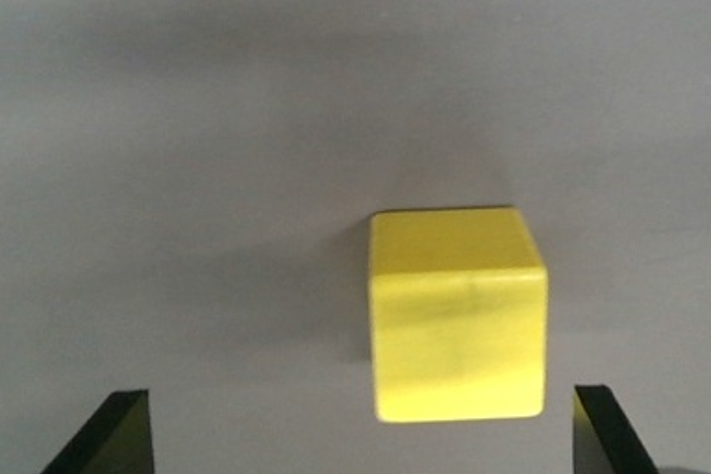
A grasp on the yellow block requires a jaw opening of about 0.050 m.
